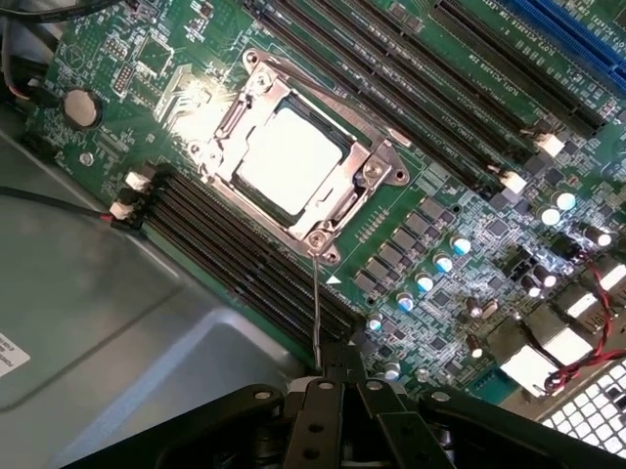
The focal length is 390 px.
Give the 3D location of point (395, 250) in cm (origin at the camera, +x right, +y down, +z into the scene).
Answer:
(4.2, 0.6, 19.5)

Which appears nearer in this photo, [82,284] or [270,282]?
[82,284]

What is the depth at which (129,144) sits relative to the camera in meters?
0.216

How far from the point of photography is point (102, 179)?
225 mm

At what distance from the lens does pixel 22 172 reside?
0.681 feet

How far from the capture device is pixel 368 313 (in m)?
0.213

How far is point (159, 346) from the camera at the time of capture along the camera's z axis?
0.576 feet

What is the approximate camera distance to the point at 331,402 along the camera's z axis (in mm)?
97

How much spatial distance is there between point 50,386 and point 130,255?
91 mm

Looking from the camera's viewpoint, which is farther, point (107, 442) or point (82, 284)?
point (82, 284)

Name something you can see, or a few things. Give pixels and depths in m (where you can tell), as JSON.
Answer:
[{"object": "motherboard", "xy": [431, 194], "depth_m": 0.191}, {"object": "cpu", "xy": [290, 158], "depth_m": 0.192}, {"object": "thin wire lever", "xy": [317, 308]}]

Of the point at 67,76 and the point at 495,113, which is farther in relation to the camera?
the point at 67,76

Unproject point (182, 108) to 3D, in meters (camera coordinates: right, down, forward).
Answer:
(-0.069, -0.069, 0.204)

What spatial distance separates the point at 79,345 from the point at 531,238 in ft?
0.678

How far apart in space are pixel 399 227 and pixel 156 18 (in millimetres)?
164

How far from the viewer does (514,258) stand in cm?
19.0

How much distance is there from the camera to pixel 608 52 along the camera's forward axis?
15.3 cm

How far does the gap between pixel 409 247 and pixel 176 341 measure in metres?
0.123
